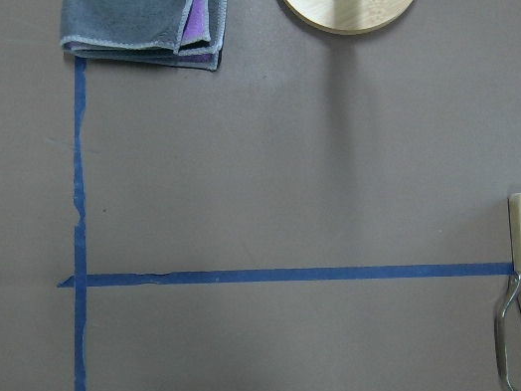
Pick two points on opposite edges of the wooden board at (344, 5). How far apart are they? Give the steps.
Actual size: about 9.8 cm
Edges: (288, 5), (409, 5)
Size in pixels = 409 - 288 = 121 px
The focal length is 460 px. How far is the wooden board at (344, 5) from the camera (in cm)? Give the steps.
Depth = focal length * actual size / size in pixels = 460 * 9.8 / 121 = 37.3 cm
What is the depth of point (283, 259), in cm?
37.9
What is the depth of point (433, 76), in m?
0.38
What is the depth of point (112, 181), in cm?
38.5
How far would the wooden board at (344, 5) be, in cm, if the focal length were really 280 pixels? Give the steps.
Depth = focal length * actual size / size in pixels = 280 * 9.8 / 121 = 22.7 cm
